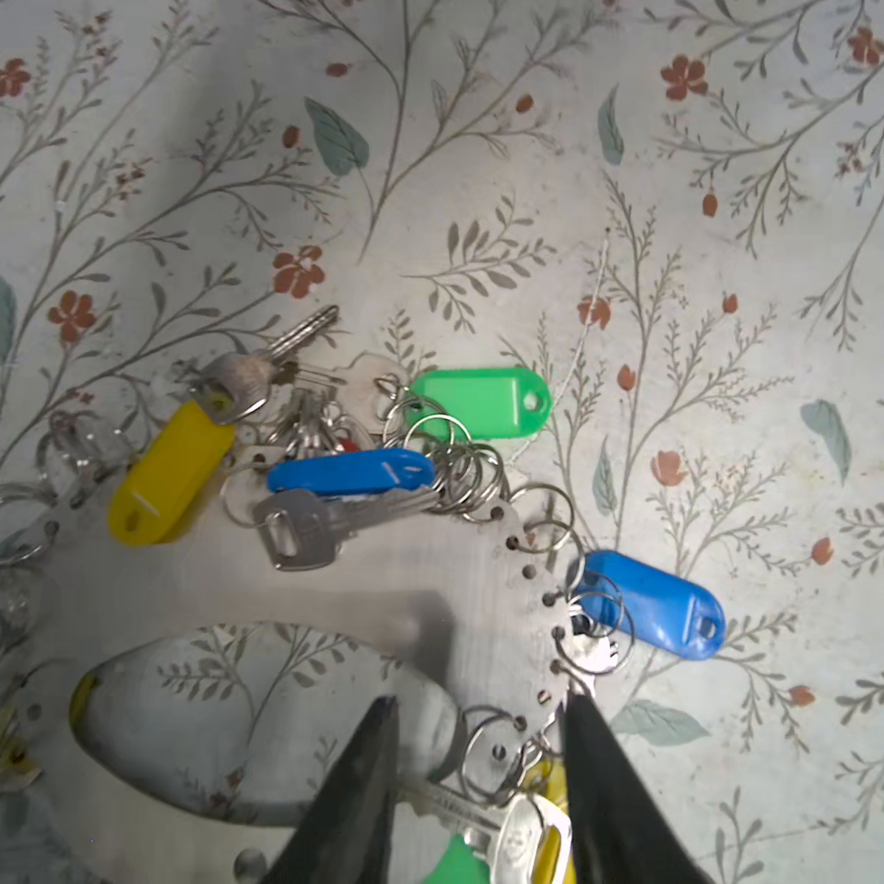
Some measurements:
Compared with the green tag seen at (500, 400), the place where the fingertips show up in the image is lower.
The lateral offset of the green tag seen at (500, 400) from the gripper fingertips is 1 cm to the right.
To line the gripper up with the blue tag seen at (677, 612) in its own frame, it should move 6 cm to the right and 3 cm down.
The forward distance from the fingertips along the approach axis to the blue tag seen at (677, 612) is 6 cm.
